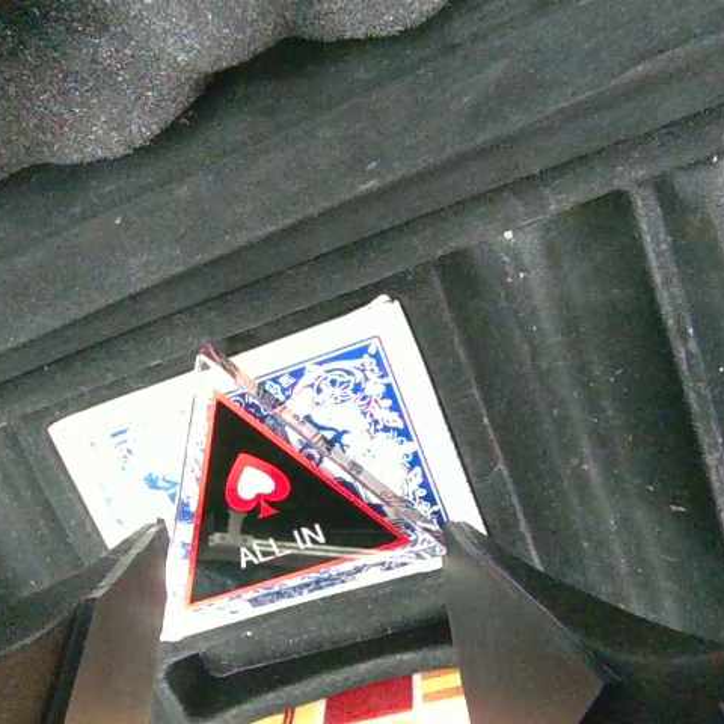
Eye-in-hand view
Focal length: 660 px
left or right of the jaws: the blue deck @ (355,392)
Answer in JSON. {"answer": "right"}
How big is the gap between the gripper tips and the triangle @ (281,513)? Answer in inches. Answer in JSON. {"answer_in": 0.4}
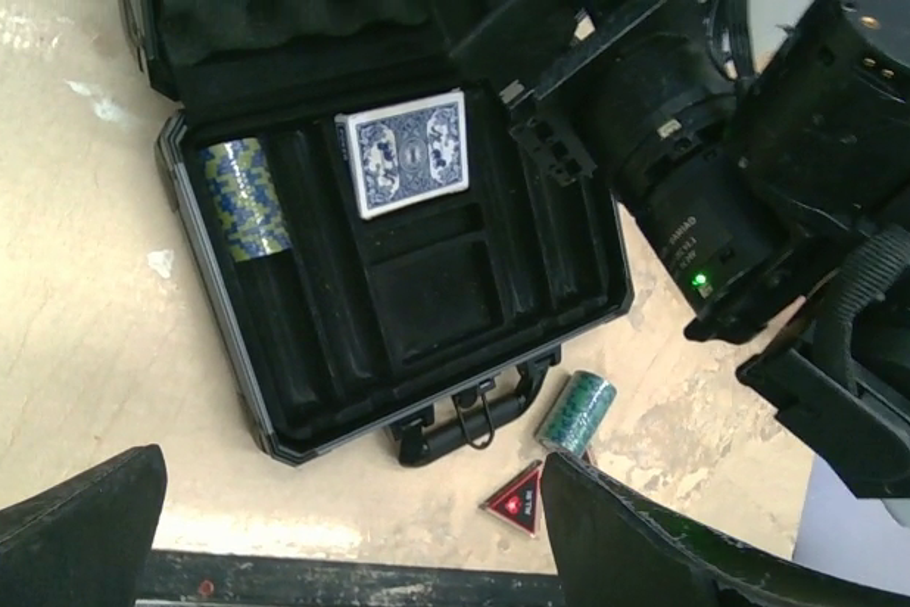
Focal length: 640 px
left or right of the jaws: the open black foam-lined briefcase
Answer in JSON. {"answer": "right"}
How big is the gap between the gripper tips and the teal chip roll? Answer in inches. Answer in JSON. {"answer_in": 10.1}
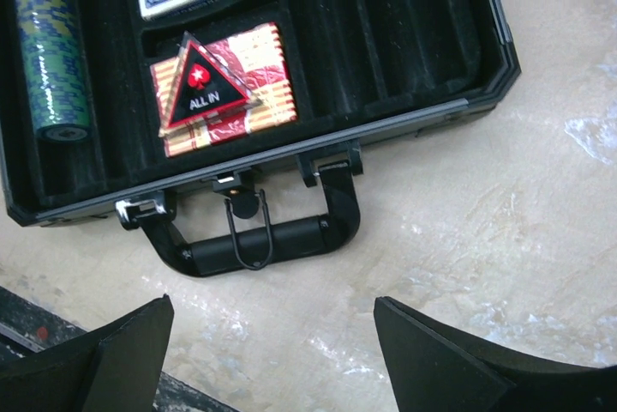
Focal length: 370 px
left or right of the jaws: the chip roll
Answer in JSON. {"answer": "left"}
How big is the gap between the gripper tips and the case handle? Answer in inches. Answer in JSON. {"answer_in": 3.7}
